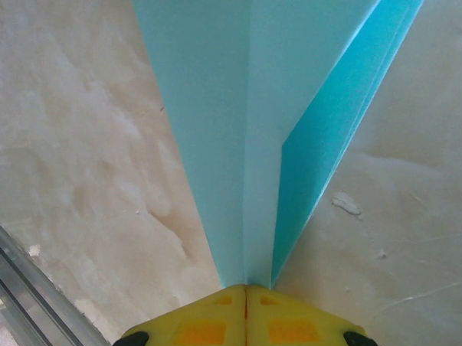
Operator: How far off is the paper at (242, 68) from whoever took this picture, in cm? Tell me briefly.
Robot: The camera is 8.4 cm from the paper at (242, 68).
Operator: which direction should the robot hand go, and how much, to face the paper at (242, 68) straight on
Use cm. Tell me briefly.
Robot: Slide 0.1 cm to the left and 6.6 cm up.
